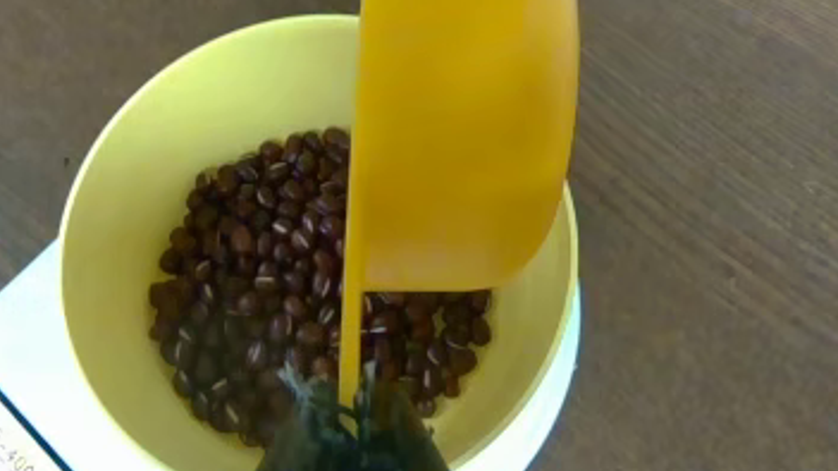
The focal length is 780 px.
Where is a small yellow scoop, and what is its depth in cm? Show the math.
Position in the image: (469, 1)
Edges: (357, 107), (573, 121)
Size in the image = sqrt((573 - 357)**2 + (121 - 107)**2) = 216 px
Real size ~ 2.8 cm
Depth = focal length * real size / size in the image = 780 * 2.8 / 216 = 10.1 cm
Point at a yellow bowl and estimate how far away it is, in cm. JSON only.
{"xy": [256, 87], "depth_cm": 21.6}
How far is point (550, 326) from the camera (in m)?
0.17
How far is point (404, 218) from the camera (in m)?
0.10
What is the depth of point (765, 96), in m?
0.29
